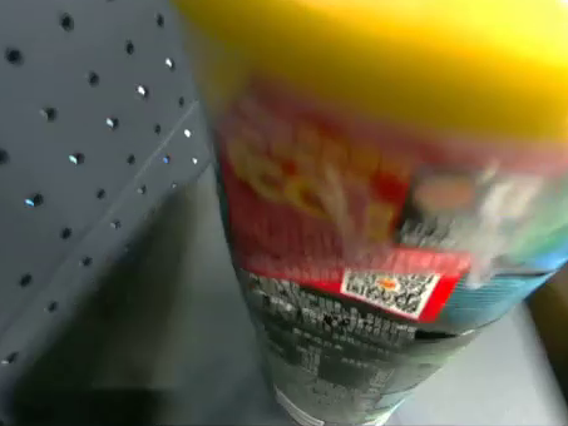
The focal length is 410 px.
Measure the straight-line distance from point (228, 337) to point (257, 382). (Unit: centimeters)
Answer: Close to 2.9 cm.
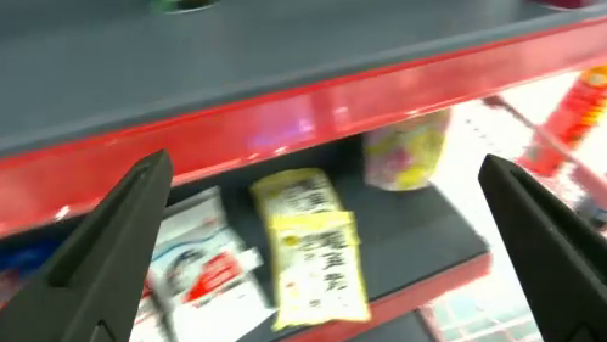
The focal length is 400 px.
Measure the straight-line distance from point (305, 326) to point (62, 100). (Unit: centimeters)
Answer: Close to 44.8 cm.
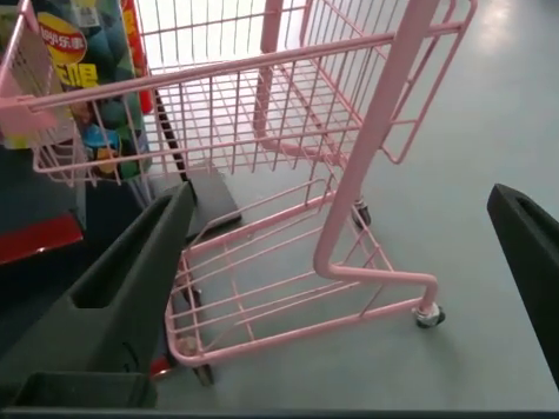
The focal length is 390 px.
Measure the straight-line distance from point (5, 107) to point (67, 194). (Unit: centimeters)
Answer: Close to 26.6 cm.
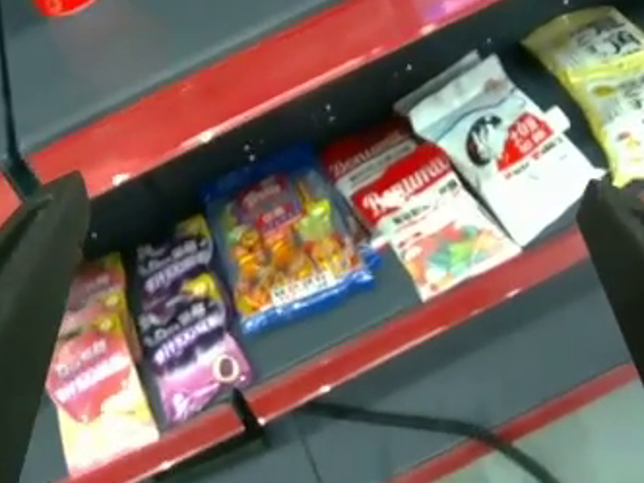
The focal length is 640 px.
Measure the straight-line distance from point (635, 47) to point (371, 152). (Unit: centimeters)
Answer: Close to 37.1 cm.
